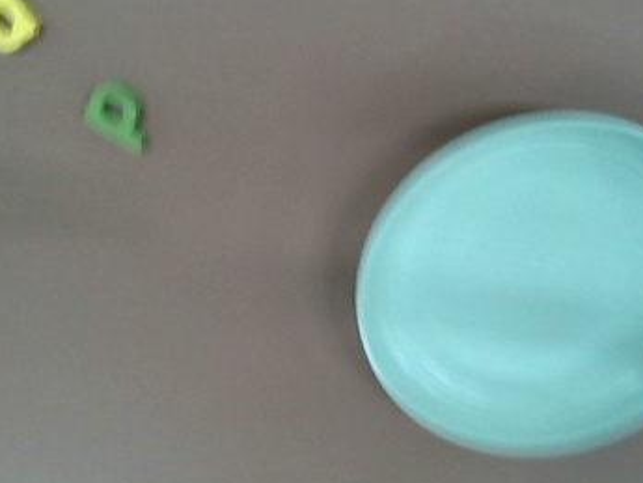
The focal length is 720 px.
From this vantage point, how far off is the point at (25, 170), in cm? Close to 38.6 cm.
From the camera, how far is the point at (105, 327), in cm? I'd say 42.3 cm.
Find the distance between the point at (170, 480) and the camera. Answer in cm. The point at (170, 480) sits about 46.8 cm away.
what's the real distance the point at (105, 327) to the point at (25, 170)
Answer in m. Somewhere around 0.100 m.
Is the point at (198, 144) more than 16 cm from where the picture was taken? Yes.
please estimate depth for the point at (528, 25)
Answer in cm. About 34.2 cm from the camera.
